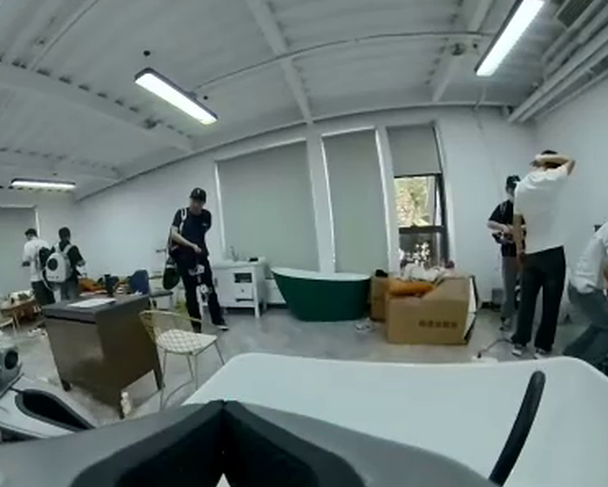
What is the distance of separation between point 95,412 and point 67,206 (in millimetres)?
5355

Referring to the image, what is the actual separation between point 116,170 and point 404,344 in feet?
17.468

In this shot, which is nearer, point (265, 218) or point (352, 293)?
point (352, 293)

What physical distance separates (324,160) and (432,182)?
1.515 meters

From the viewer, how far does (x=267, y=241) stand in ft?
12.313

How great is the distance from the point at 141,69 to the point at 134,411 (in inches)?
114.37

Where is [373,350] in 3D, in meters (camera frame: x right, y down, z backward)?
(0.666, 0.936, -2.173)

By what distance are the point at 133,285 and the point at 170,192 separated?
5.801 ft

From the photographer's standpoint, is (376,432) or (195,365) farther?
(195,365)

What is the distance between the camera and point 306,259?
3689mm

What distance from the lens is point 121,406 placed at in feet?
3.325

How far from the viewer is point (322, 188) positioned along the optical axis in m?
3.577

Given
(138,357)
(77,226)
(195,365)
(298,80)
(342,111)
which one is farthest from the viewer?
(77,226)

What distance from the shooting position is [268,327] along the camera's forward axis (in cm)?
281.9

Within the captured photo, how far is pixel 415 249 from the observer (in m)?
3.618

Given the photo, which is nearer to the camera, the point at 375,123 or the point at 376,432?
the point at 376,432

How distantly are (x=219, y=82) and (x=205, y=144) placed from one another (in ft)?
4.963

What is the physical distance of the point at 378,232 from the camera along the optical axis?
11.605ft

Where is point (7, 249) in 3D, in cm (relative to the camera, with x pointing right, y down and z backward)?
(-553.1, -19.7, -258.3)

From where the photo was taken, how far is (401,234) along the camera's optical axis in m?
3.621

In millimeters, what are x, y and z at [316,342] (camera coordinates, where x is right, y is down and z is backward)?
(154, 972, -2392)

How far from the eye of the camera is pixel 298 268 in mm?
3704

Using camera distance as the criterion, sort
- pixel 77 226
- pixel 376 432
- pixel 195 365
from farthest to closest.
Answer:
1. pixel 77 226
2. pixel 195 365
3. pixel 376 432
